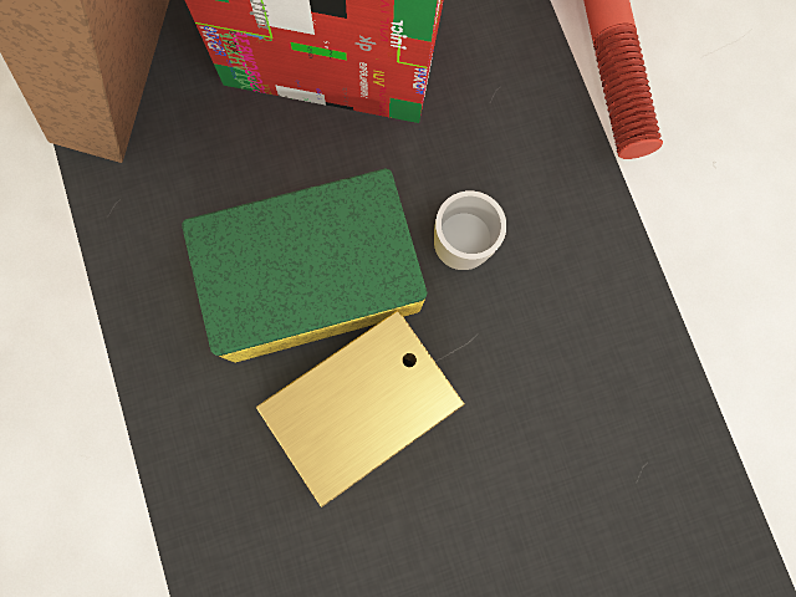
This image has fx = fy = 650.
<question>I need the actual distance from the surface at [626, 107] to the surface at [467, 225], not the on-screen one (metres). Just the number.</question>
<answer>0.09</answer>
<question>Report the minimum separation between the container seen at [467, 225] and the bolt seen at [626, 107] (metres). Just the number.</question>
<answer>0.06</answer>
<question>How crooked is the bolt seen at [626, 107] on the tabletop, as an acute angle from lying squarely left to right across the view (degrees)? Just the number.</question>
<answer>82</answer>
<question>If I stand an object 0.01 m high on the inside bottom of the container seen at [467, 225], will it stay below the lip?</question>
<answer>Yes.</answer>
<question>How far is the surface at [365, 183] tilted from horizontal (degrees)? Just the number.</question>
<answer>0</answer>
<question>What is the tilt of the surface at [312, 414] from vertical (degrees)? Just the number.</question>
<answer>90</answer>
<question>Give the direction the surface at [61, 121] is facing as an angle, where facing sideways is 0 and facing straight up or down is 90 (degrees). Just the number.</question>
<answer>0</answer>
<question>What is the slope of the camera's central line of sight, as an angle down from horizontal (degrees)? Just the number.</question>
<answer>79</answer>
